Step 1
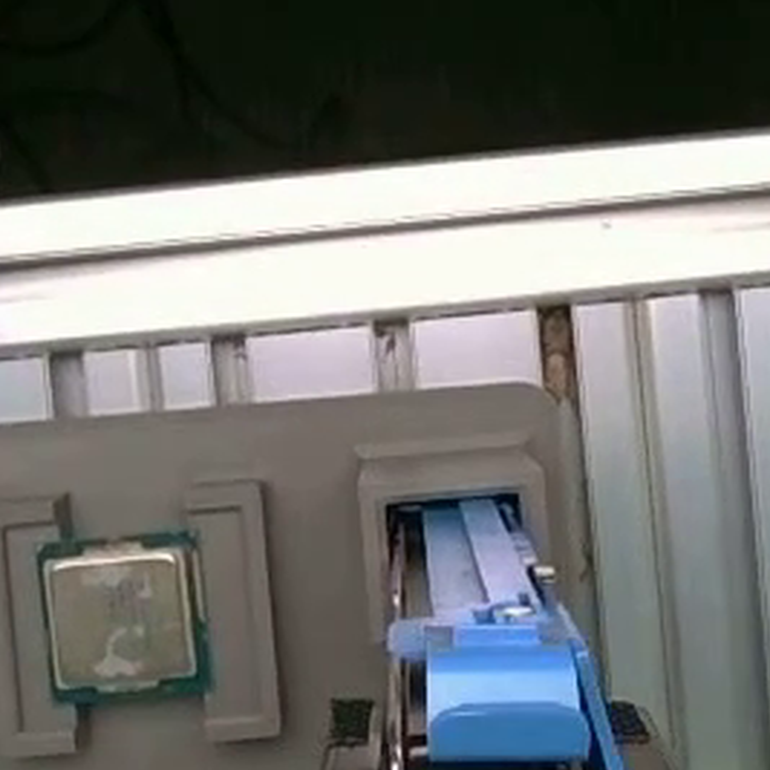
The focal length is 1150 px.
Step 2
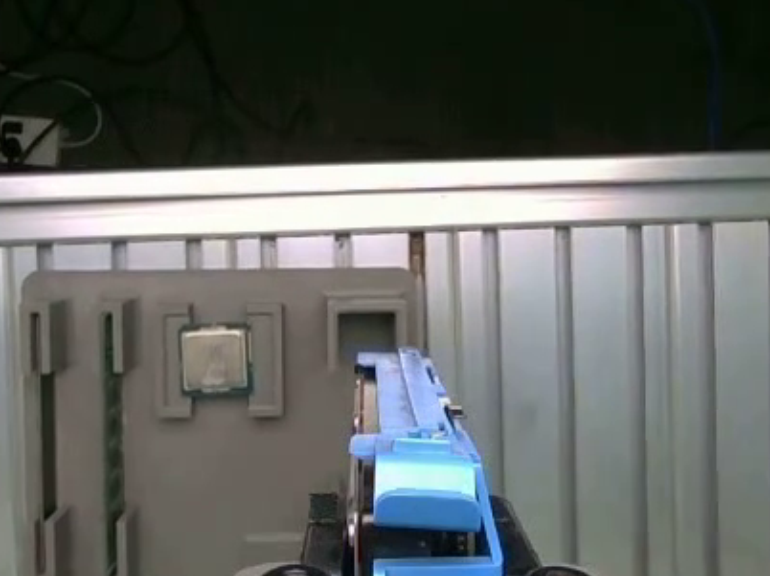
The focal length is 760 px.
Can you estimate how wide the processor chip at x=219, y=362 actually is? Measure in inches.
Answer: about 1.3 inches
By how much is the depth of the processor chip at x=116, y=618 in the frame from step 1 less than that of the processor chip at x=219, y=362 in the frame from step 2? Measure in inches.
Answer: 5.0 inches
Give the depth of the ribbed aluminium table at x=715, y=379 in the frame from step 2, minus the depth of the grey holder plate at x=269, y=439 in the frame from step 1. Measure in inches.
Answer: 5.7 inches
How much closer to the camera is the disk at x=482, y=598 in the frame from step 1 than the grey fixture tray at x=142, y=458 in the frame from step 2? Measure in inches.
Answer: 8.6 inches
